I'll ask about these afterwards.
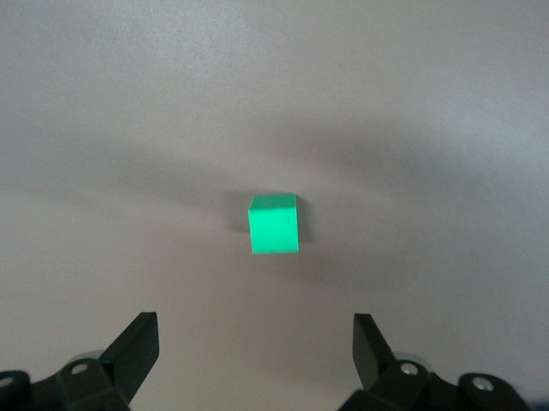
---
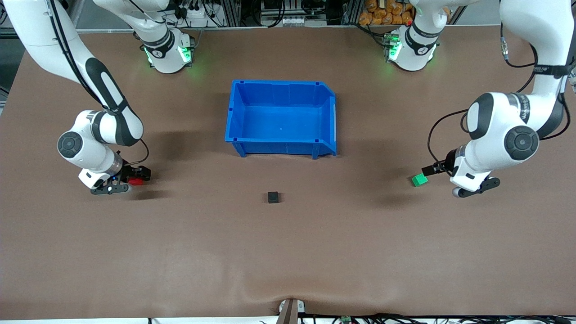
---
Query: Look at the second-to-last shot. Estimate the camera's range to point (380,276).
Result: 28.3 centimetres
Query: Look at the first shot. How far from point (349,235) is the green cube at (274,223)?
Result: 7.6 centimetres
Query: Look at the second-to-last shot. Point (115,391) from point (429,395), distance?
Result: 8.9 centimetres
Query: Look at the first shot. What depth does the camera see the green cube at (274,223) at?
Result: 22.6 centimetres
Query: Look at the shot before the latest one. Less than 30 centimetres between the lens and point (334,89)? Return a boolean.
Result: true
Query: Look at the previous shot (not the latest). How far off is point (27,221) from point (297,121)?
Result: 24.6 centimetres
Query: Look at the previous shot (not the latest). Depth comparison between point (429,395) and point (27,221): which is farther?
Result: point (27,221)
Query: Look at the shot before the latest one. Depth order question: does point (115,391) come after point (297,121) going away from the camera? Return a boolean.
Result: false
